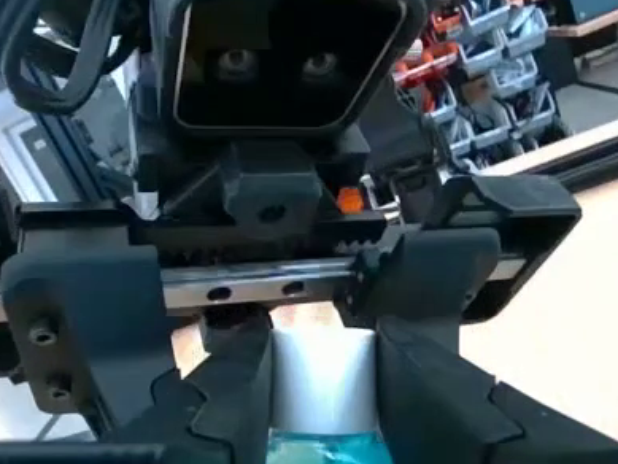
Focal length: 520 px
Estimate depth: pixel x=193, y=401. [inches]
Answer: 2.6in, roughly.
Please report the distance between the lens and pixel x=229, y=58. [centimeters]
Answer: Estimated at 10.5cm.
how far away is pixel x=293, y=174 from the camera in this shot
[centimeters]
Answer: Somewhere near 12.0cm.
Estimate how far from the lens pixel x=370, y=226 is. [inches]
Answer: It's roughly 5.5in from the lens.
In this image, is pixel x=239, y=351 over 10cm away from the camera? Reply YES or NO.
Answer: NO.
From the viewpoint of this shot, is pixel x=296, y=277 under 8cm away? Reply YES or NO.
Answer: NO.
